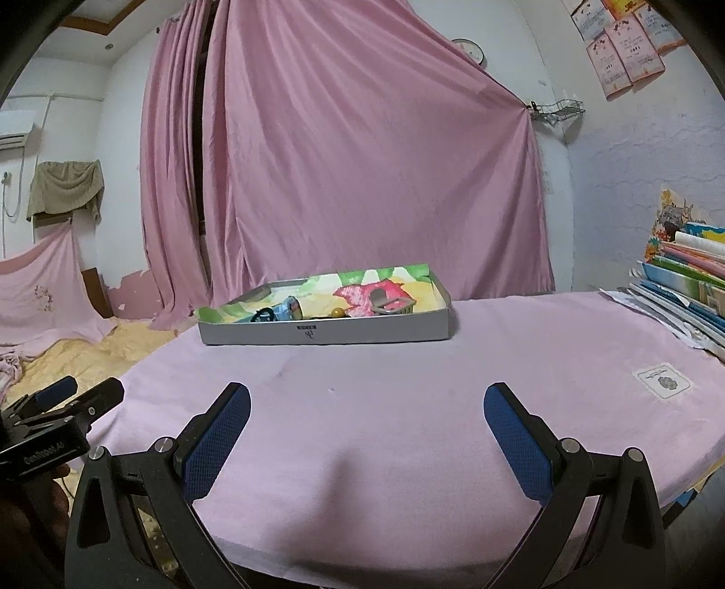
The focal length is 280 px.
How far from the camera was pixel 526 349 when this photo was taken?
0.841 feet

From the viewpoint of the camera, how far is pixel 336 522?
0.111m

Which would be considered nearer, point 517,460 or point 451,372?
point 517,460

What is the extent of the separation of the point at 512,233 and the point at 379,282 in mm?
840

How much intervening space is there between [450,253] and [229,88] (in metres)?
1.343

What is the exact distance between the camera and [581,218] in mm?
997

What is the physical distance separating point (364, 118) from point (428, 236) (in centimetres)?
59.6

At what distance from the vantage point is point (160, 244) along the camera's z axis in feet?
4.687

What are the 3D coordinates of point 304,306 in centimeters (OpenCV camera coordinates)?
(-10.4, 0.1, 48.0)

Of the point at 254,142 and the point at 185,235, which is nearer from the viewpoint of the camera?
the point at 254,142

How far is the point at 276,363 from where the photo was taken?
0.948 ft

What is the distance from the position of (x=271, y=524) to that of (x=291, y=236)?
1.125m

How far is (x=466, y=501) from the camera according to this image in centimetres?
11.4

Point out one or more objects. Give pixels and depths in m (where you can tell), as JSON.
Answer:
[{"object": "shallow grey tray", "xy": [326, 334], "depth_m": 0.318}, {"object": "small orange bead", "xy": [336, 311]}, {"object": "counter", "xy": [408, 407], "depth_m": 0.203}]

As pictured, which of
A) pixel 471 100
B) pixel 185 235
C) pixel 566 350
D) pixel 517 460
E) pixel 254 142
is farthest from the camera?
pixel 185 235

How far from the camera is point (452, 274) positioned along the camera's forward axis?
1.105m

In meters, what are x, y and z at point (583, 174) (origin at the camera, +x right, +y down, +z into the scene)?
(1.032, -0.620, 0.896)

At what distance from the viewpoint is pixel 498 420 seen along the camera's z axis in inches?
3.62
